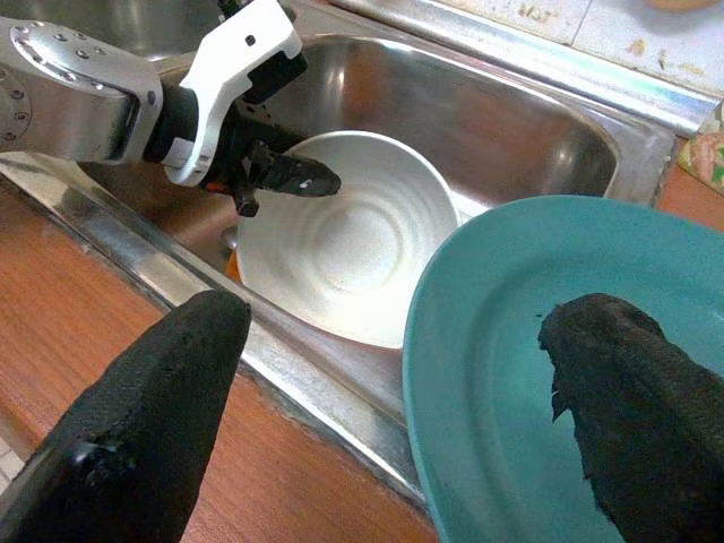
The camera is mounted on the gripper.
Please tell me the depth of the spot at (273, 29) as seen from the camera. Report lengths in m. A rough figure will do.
0.24 m

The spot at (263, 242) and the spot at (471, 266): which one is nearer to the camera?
the spot at (471, 266)

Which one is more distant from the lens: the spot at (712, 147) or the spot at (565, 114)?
the spot at (565, 114)

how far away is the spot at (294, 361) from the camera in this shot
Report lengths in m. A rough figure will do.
0.18 m

